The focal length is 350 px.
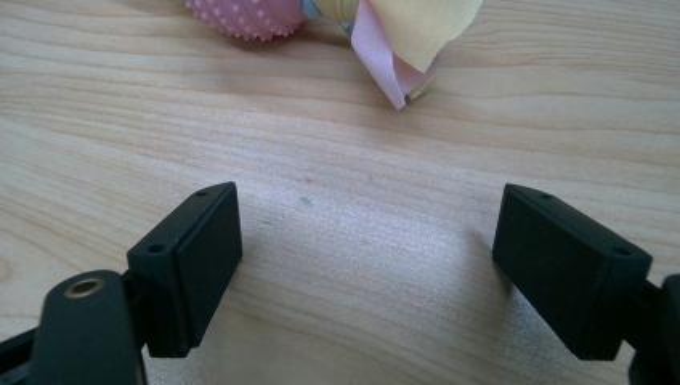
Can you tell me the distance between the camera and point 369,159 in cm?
11.7

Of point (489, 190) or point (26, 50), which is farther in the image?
point (26, 50)

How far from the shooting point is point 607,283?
6.0 centimetres

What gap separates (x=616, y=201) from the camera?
0.110 metres

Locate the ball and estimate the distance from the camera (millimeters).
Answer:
[246, 16], 120 millimeters

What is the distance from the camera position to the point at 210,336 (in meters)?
0.091

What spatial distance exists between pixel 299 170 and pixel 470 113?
6.6 cm

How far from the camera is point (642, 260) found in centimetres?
5.8

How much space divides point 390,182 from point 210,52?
9.2 cm

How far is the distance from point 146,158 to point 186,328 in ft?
0.244

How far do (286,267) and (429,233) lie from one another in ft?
0.143

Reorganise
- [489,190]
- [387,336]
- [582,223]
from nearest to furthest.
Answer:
[582,223], [387,336], [489,190]

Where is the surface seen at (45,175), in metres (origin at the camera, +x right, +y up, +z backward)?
(-0.097, 0.005, -0.114)

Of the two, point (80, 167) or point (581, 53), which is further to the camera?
point (581, 53)

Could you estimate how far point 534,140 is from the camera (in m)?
0.121

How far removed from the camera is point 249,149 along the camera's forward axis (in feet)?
0.390

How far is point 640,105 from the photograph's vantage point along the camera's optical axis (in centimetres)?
12.9

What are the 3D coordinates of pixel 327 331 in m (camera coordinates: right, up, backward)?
(-0.003, -0.037, -0.092)
